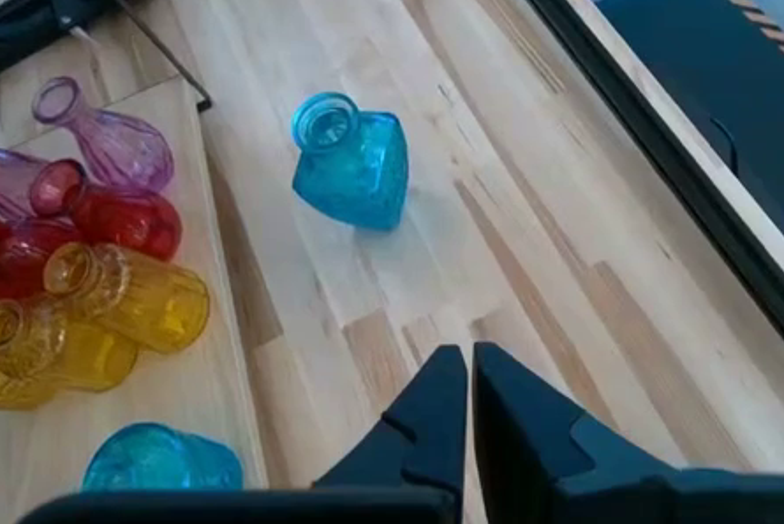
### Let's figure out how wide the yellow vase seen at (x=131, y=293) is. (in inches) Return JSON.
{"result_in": 2.1}

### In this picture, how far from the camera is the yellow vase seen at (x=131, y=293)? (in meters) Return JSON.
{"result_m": 0.365}

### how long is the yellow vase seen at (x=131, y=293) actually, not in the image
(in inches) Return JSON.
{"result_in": 4.4}

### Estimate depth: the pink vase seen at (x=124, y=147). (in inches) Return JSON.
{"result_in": 17.2}

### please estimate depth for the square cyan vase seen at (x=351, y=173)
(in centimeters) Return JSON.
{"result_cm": 38.7}

